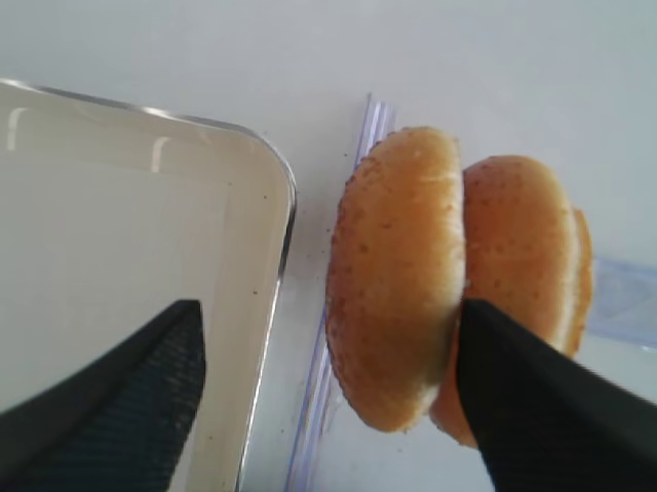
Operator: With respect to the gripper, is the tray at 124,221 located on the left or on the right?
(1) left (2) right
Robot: (1) left
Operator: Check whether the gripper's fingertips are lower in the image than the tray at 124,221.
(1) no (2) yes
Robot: (2) yes
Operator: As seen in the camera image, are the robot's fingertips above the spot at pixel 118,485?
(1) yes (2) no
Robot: (1) yes
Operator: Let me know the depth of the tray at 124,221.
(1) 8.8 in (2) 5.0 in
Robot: (1) 8.8 in
